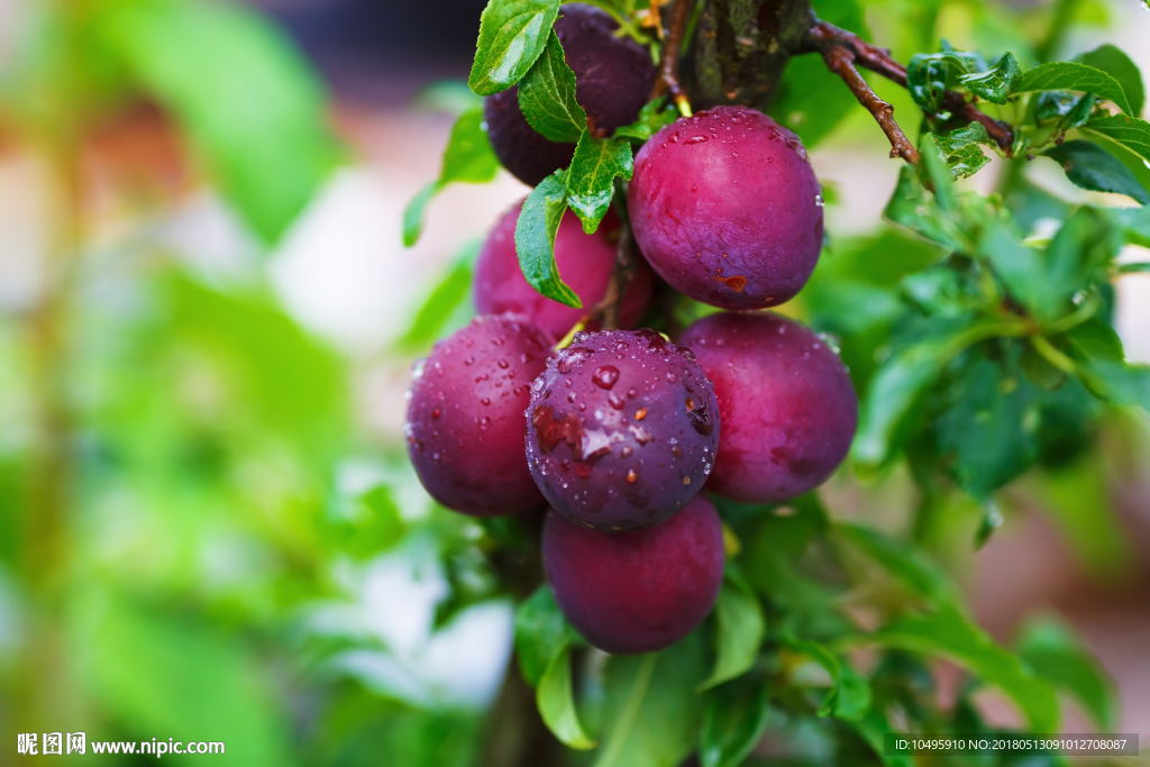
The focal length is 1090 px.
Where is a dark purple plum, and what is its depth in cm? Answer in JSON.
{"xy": [728, 208], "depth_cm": 21.7}
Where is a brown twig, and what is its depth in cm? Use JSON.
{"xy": [898, 76], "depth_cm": 22.8}
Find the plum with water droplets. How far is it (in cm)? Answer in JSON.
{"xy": [621, 429], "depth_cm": 20.9}
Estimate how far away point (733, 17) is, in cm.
23.2
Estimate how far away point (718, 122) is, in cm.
22.1
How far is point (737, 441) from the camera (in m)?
0.235
